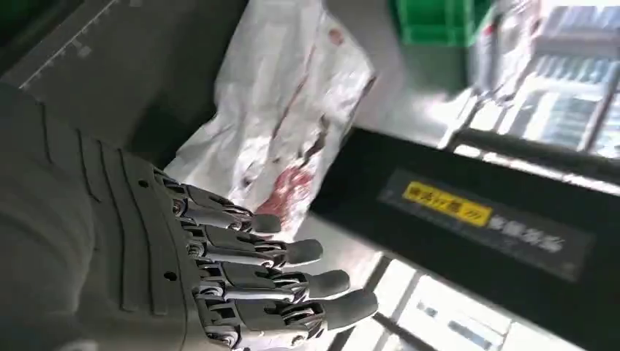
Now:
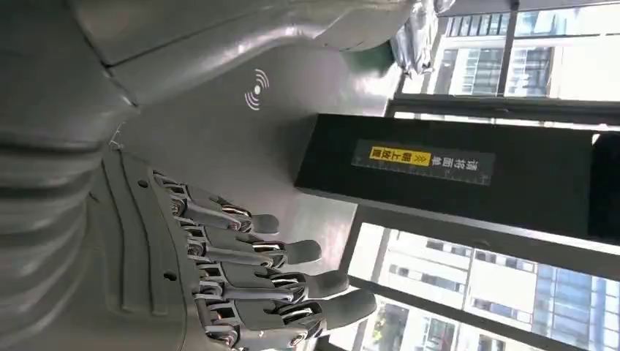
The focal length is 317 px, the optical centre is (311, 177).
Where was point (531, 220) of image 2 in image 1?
out of view
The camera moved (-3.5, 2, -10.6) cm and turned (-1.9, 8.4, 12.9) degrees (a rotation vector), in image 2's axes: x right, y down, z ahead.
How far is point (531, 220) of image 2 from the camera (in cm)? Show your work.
Match in image 1: out of view, so can't triangulate
Depth by eye ≈ 36.5 cm
